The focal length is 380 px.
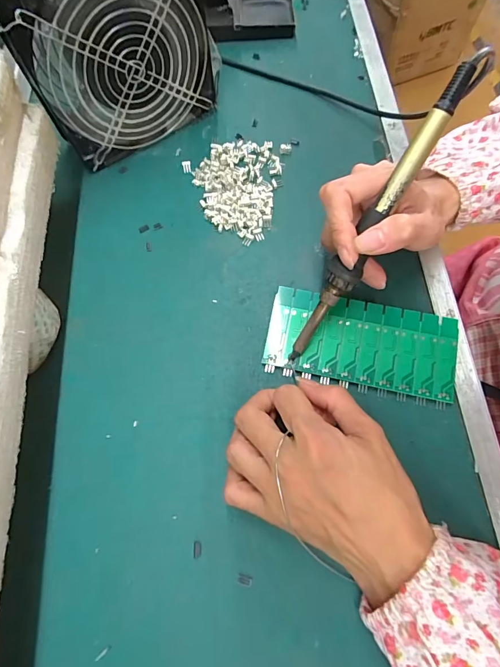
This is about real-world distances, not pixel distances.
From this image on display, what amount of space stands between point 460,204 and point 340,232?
0.126 meters

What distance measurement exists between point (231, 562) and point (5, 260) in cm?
23.2

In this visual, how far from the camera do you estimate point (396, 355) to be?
280mm

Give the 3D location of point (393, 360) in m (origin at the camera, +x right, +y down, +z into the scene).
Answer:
(0.106, 0.019, 0.280)

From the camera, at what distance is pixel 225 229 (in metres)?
0.332

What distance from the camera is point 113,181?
1.157 ft

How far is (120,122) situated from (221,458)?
0.978 ft

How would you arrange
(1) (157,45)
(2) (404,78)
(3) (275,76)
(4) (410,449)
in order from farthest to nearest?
(2) (404,78) → (3) (275,76) → (1) (157,45) → (4) (410,449)

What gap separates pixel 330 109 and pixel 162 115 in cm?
17.1

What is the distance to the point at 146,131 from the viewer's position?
353mm

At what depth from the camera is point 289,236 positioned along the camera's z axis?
33.2 cm

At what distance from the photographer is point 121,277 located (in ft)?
1.043

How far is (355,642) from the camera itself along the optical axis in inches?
9.42

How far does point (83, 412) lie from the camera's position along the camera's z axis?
0.281 metres

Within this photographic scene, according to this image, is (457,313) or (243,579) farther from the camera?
(457,313)

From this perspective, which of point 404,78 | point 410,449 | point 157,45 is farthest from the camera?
point 404,78

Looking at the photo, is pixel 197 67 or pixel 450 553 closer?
pixel 450 553

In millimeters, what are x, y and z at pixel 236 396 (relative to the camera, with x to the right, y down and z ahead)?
(-10, 46, 284)

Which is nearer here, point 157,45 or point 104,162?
point 157,45

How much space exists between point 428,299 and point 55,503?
30.9 cm

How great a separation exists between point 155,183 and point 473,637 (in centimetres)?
38.1

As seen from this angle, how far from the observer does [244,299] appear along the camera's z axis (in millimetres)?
309

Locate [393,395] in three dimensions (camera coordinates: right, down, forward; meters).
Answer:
(0.105, 0.045, 0.277)
